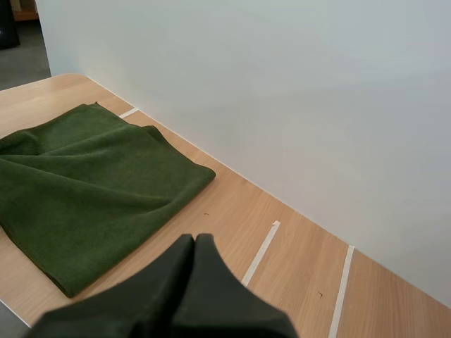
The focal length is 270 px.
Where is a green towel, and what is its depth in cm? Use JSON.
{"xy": [91, 181], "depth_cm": 50.6}
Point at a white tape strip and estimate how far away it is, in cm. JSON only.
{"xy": [266, 242], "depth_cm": 53.4}
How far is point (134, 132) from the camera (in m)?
0.605
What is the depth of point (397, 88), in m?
0.401
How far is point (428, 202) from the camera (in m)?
0.465
